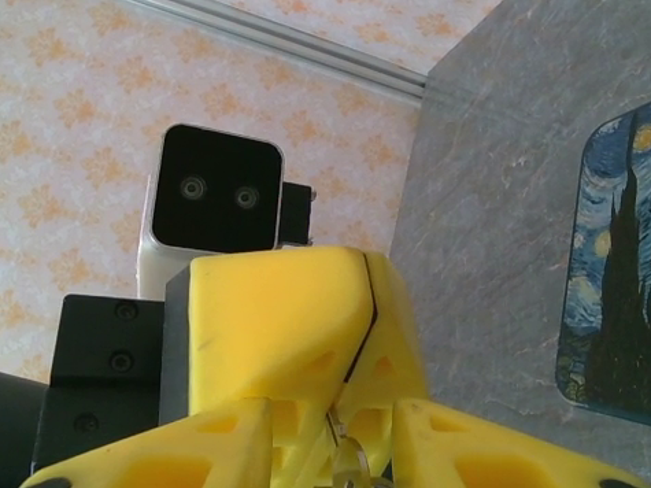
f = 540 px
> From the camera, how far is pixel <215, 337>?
Approximately 98 millimeters
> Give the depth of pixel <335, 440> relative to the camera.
Approximately 101 millimeters
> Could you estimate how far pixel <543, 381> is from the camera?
Approximately 359 millimeters
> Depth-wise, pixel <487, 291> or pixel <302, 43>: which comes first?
Pixel <487, 291>
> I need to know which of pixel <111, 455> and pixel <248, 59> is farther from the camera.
Pixel <248, 59>
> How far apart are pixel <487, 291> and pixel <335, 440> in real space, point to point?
Approximately 382 millimeters
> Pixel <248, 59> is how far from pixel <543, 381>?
Approximately 623 millimeters
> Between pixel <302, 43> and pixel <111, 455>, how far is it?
Approximately 785 millimeters
